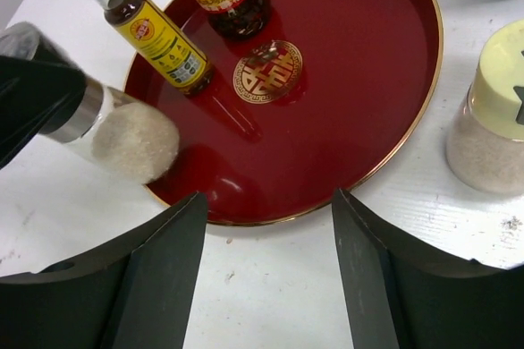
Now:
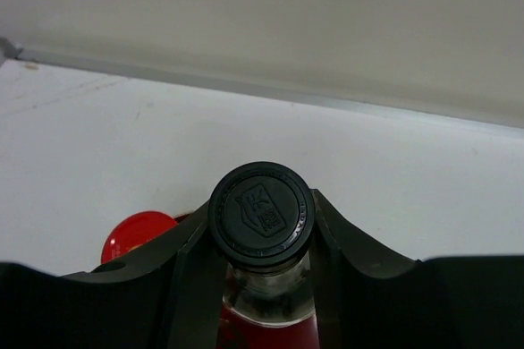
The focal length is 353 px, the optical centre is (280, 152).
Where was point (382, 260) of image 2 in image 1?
on the gripper
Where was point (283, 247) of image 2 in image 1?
moved
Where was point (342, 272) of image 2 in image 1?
on the gripper
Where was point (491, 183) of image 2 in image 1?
out of view
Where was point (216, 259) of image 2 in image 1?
on the gripper
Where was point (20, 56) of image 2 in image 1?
out of view
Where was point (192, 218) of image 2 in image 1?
on the gripper
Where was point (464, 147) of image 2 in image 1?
out of view
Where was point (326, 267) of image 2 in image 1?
on the gripper
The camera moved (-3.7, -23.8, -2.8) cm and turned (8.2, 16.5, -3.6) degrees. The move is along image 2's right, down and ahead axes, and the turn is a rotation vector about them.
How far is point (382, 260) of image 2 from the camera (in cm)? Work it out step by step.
In image 1: it moves with the camera, so can't triangulate
Depth by eye ≈ 7.4 cm
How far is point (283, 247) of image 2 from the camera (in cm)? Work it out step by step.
In image 1: it moved, so can't triangulate
Depth by eye ≈ 9.6 cm
